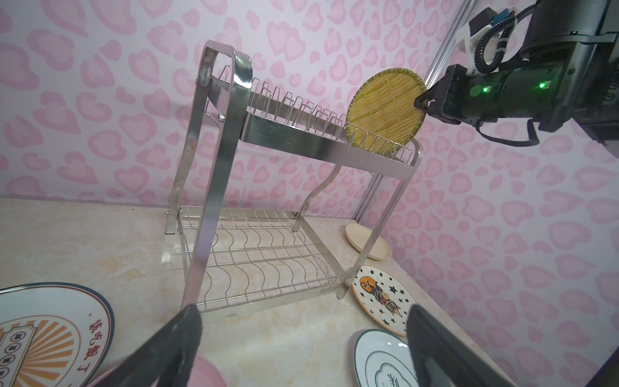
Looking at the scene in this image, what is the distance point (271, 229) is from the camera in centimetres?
71.0

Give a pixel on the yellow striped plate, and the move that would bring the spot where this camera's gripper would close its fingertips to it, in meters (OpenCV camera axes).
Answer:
(385,110), offset (0.185, -0.219, 0.376)

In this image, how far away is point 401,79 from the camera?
1.449 feet

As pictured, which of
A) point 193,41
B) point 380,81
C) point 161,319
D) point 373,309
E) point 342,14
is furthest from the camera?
point 342,14

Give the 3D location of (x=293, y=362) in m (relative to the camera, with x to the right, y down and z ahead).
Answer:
(-0.013, 0.289, 0.395)

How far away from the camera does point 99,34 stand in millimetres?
428

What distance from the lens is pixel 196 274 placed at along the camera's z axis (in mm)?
300

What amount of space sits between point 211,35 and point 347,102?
45.8 cm

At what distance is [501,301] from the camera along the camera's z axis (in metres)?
0.651

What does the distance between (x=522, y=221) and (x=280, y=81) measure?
0.806 meters

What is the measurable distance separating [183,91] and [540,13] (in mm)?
631

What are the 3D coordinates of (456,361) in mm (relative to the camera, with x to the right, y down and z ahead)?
(46, 47, 64)

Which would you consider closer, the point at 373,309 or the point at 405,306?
the point at 373,309

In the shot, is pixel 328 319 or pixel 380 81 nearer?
pixel 380 81

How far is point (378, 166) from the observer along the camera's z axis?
1.274 feet

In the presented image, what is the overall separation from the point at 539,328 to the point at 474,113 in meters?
0.660

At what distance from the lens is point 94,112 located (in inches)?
18.78

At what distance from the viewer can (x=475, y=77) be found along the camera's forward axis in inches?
12.15

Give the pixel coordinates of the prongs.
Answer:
(301, 114)
